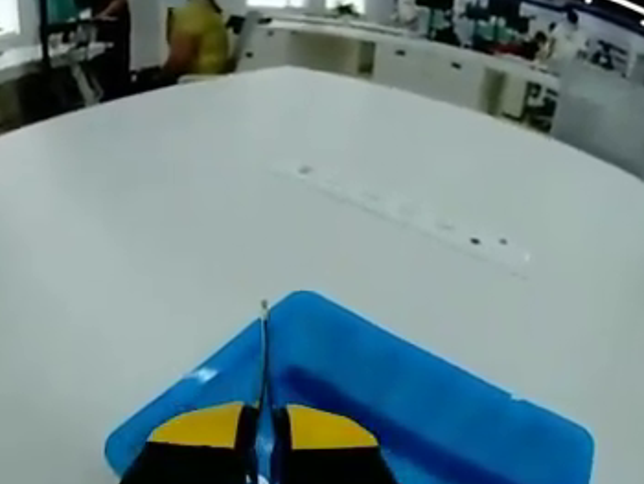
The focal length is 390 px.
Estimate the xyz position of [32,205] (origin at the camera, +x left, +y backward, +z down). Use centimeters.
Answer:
(29.4, -31.6, -3.4)

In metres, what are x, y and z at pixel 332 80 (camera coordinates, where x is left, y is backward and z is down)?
(-0.034, -0.900, -0.396)

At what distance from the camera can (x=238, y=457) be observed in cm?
7.4

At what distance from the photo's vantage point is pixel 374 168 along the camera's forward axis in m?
0.463

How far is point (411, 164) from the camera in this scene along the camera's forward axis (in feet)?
1.597

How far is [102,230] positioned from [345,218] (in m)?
0.220

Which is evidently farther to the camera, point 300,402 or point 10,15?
point 10,15

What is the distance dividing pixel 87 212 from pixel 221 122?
293 mm

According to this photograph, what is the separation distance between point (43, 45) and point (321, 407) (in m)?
1.761

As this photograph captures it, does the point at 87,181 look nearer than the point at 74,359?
No

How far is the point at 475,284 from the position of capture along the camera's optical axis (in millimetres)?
299

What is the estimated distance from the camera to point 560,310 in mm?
280

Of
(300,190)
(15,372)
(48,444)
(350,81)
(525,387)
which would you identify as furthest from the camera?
(350,81)

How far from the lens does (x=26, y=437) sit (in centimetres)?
14.1

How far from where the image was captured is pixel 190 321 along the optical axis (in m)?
0.235

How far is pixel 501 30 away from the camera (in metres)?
4.045

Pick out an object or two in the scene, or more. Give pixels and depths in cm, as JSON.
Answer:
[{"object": "blue container", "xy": [457, 422], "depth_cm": 16.5}]

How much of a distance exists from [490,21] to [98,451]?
212.49 inches
